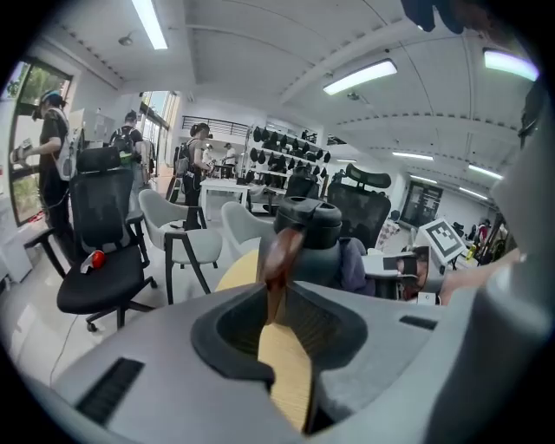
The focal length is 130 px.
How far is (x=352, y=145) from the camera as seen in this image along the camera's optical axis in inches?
147.03

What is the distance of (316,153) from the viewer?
2.955 m

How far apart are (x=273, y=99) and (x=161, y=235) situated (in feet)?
11.710

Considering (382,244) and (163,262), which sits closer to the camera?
(163,262)

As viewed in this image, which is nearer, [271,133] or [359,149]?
[271,133]

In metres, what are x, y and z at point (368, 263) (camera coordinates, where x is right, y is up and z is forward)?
(0.137, -0.066, 0.162)

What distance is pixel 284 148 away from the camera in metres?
2.672

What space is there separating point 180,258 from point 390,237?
266.9 centimetres

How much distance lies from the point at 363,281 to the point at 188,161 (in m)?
1.878

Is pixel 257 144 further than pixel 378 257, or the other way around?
pixel 257 144

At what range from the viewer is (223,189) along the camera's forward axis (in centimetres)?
145.9

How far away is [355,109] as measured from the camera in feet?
7.170

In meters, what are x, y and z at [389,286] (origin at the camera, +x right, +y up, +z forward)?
(0.174, -0.104, 0.147)

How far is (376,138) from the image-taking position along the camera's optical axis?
3.071m

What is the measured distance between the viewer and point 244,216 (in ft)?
2.672

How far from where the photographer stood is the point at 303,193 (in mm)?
1826

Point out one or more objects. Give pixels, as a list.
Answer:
- kettle (319, 247)
- handle (279, 259)

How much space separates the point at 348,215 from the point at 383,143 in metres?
4.477
